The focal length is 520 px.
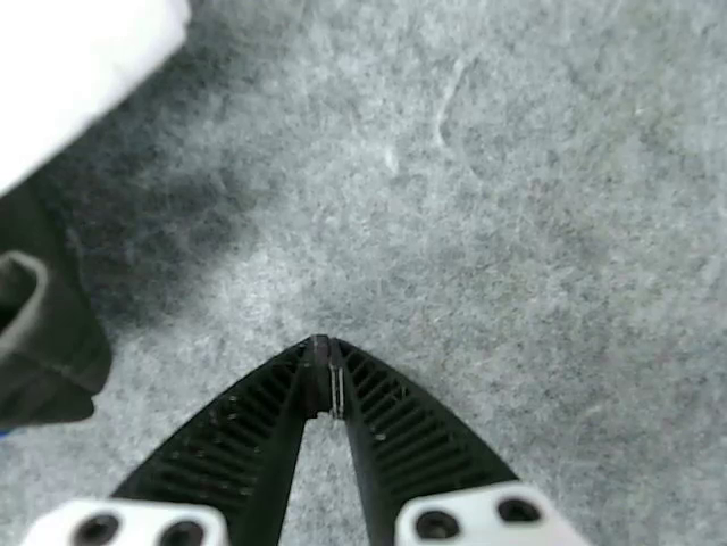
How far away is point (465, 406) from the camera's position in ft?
0.412

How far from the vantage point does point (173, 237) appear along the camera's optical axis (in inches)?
4.76

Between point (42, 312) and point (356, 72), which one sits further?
point (356, 72)

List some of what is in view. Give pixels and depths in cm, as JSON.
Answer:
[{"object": "white shirt", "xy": [80, 56], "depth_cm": 7.4}, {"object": "dark shirt", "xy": [39, 331], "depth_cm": 7.4}]

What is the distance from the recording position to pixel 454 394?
12.5 centimetres

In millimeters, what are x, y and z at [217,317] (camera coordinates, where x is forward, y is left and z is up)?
(124, 32, -12)

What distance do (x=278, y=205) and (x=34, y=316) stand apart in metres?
0.058

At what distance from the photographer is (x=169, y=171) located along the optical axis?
4.67 inches

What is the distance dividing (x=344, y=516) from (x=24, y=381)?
0.279 ft

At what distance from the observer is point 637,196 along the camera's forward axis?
0.118m

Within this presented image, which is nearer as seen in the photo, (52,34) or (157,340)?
(52,34)

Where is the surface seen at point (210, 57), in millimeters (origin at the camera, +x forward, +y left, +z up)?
(115, 31, 46)

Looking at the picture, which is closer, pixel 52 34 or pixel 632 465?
pixel 52 34

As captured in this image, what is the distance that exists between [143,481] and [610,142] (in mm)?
115

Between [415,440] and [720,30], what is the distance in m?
0.110

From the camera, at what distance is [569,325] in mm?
122

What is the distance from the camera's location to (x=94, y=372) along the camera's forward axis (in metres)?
0.090

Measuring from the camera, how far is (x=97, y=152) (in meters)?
0.118
